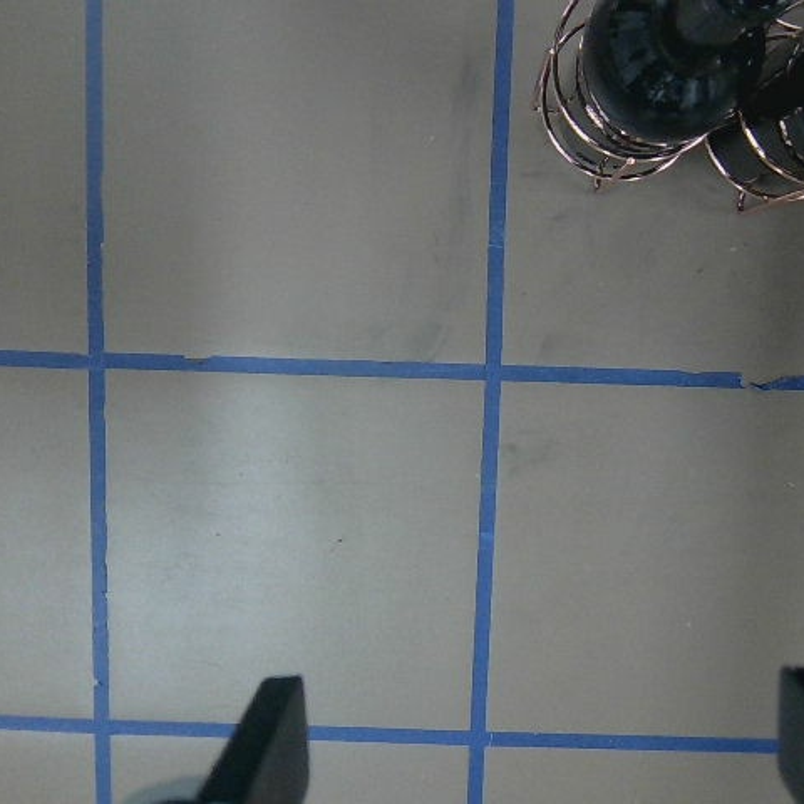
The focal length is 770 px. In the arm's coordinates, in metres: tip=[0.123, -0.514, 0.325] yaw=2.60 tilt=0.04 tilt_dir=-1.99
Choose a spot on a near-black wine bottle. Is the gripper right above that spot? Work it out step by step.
Near-black wine bottle: pixel (667, 66)
Going straight down, the gripper lands at: (503, 467)
Gap right in the image ~ 0.059 m
Gap up in the image ~ 0.176 m
Image right, in the arm's axes = (cos(yaw), sin(yaw)) = (cos(2.60), sin(2.60)) = (-0.857, 0.516)
Image up, in the arm's axes = (-sin(yaw), cos(yaw)) = (-0.516, -0.857)
Move = gap right * image right + gap up * image up = 0.059 * (-0.857, 0.516) + 0.176 * (-0.516, -0.857) = (-0.141, -0.120) m
Goal = tip + move = (0.123, -0.514) + (-0.141, -0.120) = (-0.018, -0.634) m
Distance to move = sqrt((-0.141)**2 + (-0.120)**2) = 0.185 m
Lined up (within 0.02 m)? 0.185 >= 0.02, so no
